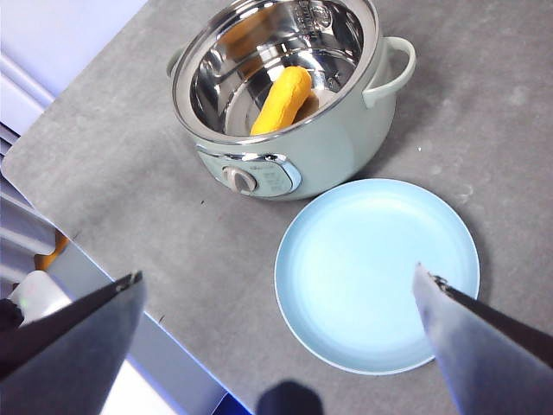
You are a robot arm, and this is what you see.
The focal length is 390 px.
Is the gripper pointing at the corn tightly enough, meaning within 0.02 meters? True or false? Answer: false
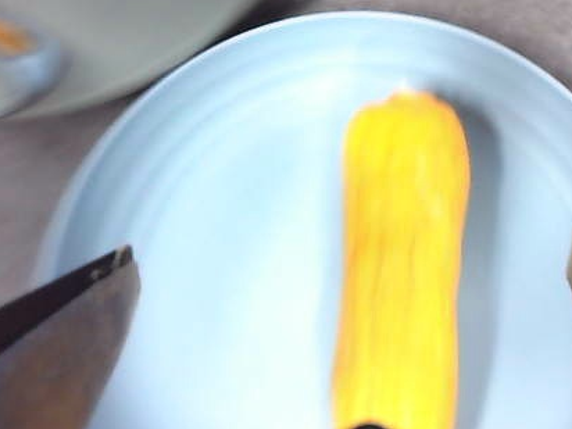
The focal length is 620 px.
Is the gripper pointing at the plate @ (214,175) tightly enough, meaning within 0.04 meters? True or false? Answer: false
